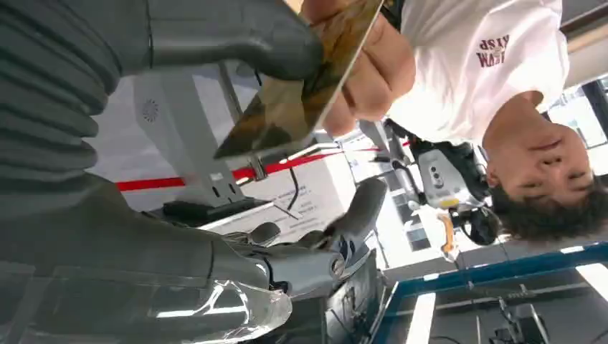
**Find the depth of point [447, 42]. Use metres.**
0.642 meters.

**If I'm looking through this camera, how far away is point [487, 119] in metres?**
0.671 meters.

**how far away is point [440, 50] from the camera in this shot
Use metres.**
0.649 meters.

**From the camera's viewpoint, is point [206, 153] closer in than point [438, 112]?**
No.

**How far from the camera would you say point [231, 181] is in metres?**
1.329 meters.

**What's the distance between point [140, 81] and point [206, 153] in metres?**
0.450 meters.

